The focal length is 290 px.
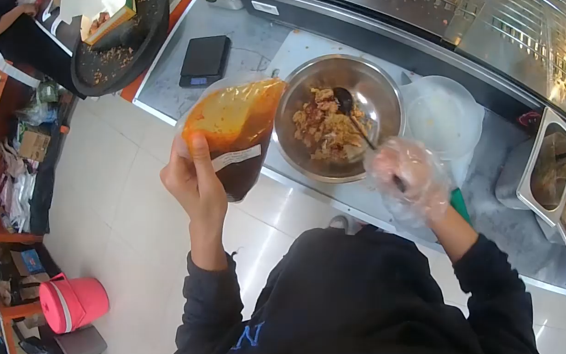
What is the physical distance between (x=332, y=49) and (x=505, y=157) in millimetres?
421

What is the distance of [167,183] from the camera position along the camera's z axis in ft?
0.844

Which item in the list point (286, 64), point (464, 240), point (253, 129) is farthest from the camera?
point (286, 64)

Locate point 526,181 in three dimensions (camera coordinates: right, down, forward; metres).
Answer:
(0.355, 0.021, 0.305)

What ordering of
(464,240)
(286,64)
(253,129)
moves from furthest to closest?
(286,64) > (464,240) > (253,129)

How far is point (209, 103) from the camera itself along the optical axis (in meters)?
0.232

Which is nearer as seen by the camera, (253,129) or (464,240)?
(253,129)

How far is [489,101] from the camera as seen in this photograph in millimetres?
444

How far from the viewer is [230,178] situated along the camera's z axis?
1.065ft

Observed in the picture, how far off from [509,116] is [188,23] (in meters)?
0.796

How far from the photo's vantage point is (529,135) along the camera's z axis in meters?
0.383

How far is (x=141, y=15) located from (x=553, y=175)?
3.201ft

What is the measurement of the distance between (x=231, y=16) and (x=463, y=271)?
710 mm

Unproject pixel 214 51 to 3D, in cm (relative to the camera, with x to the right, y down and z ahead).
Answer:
(-16.0, -27.3, 57.9)

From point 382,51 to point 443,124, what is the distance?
0.185 meters

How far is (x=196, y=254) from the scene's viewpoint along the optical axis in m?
0.319

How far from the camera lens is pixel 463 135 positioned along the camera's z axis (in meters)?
0.449

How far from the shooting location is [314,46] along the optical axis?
1.792 feet

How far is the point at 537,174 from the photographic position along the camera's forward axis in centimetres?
32.8

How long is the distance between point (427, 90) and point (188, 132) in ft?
1.421

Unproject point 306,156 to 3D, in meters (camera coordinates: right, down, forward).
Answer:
(0.043, -0.038, 0.514)
